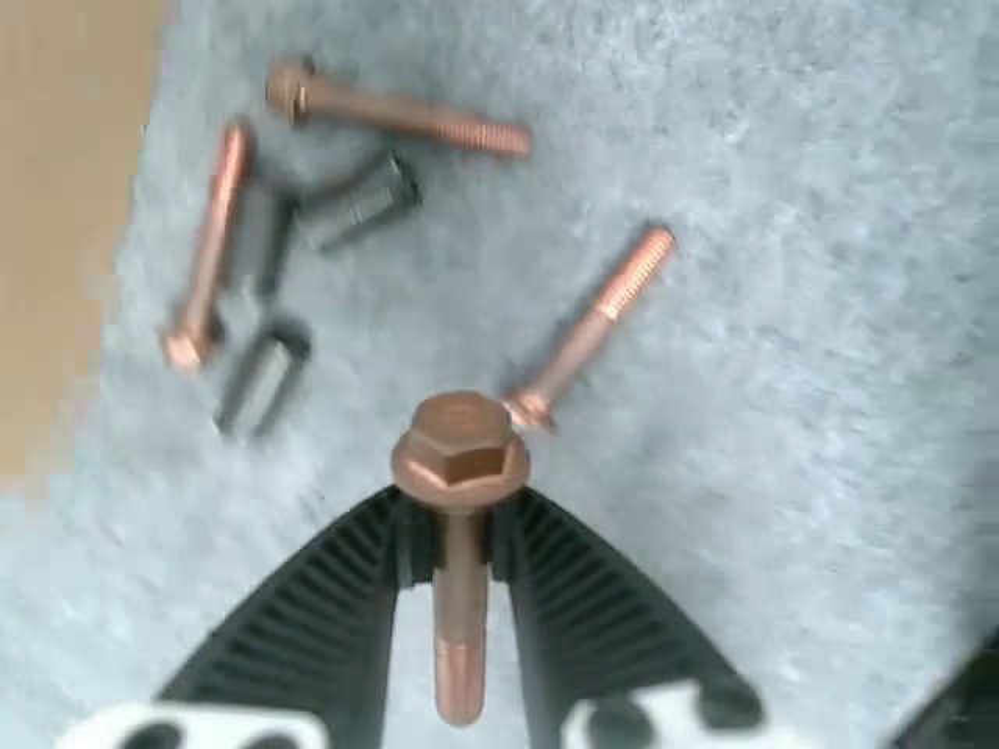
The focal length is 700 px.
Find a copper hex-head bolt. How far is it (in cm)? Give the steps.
Pixel: (189, 342)
Opposite edges: (179, 368), (251, 131)
Size in the image = sqrt((251 - 179)^2 + (368 - 131)^2) = 248 px
Physical size ≈ 7.5 cm
Distance = focal length * physical size / size in the image = 700 * 7.5 / 248 = 21.2 cm
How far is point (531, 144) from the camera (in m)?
0.21
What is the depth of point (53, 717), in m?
0.26
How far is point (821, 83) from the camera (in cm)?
19.9
